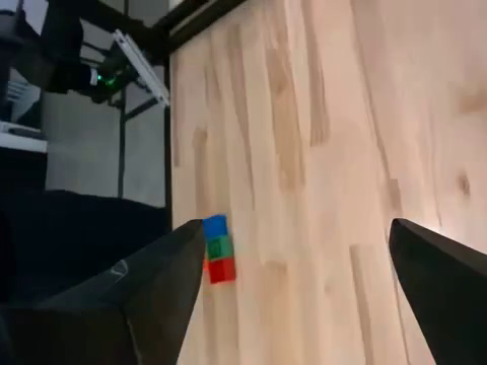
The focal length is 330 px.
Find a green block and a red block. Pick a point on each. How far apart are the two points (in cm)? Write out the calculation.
Green block: at (218, 246), depth ≈ 47.1 cm
Red block: at (220, 267), depth ≈ 46.3 cm
Offset across the image ≈ 2.7 cm
Depth offset = 47.1 - 46.3 = 0.8 cm
Total distance = √(offset across the image² + depth offset²) = √(2.7² + 0.8²) = 2.8 cm
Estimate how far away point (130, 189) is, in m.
2.412
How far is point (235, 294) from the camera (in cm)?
46.8
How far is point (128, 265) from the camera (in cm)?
7.3
